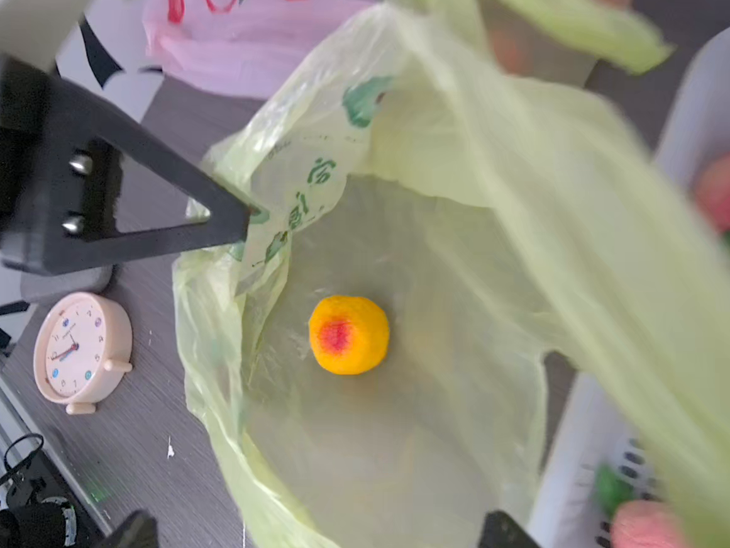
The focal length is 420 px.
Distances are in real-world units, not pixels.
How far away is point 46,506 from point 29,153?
449mm

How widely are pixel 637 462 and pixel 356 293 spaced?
0.244 meters

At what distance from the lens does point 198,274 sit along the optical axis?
0.179 metres

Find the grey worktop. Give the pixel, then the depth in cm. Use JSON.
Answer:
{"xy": [153, 405], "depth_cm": 44.9}

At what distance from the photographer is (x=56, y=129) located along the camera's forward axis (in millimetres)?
140

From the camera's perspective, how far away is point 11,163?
136mm

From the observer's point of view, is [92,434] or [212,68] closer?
[92,434]

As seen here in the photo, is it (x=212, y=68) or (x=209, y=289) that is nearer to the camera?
(x=209, y=289)

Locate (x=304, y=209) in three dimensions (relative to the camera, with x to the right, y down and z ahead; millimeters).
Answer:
(-35, -32, 232)

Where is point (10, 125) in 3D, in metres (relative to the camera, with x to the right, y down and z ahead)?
(-0.112, -0.044, 0.126)

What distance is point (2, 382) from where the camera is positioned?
0.540 m

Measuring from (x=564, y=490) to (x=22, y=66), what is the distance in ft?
0.951

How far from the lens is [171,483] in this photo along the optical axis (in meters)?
0.416

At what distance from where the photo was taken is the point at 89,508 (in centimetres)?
43.8

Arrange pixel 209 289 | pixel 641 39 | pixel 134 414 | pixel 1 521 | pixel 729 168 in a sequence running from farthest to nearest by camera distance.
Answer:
pixel 134 414 > pixel 1 521 > pixel 729 168 > pixel 641 39 > pixel 209 289

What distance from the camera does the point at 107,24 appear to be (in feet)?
1.838

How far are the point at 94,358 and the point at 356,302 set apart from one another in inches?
12.70

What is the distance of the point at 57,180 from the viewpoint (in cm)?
14.3
